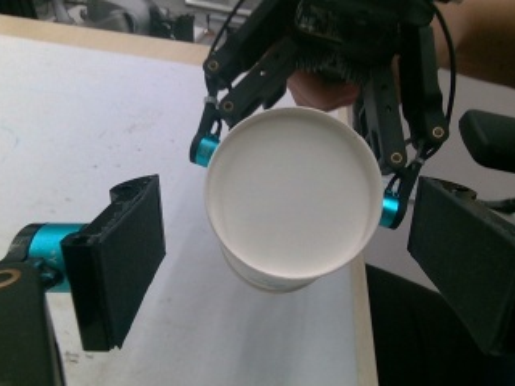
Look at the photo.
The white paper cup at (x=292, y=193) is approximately 0.060 m in width.
